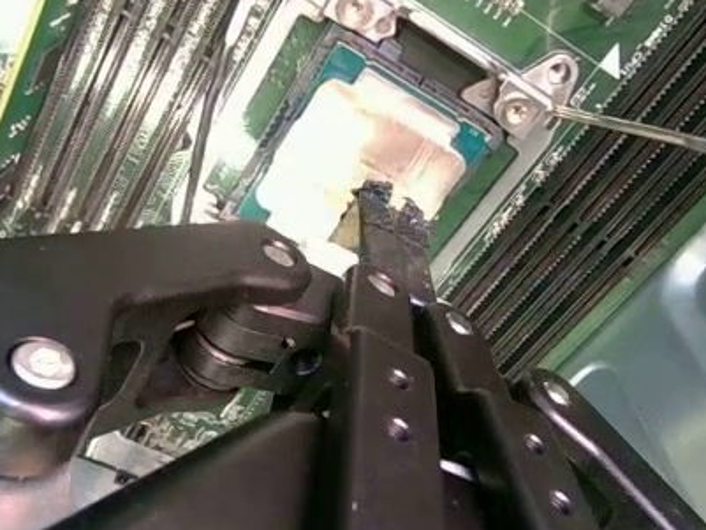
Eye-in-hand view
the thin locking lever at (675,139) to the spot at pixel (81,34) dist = 12.9 cm.
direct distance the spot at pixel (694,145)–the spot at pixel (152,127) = 12.1 cm.
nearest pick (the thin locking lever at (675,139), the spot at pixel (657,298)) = The thin locking lever at (675,139).
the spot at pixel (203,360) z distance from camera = 10.7 cm.
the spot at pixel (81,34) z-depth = 16.0 cm.
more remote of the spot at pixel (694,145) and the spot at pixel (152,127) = The spot at pixel (152,127).
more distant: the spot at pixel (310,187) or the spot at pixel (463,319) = The spot at pixel (310,187).
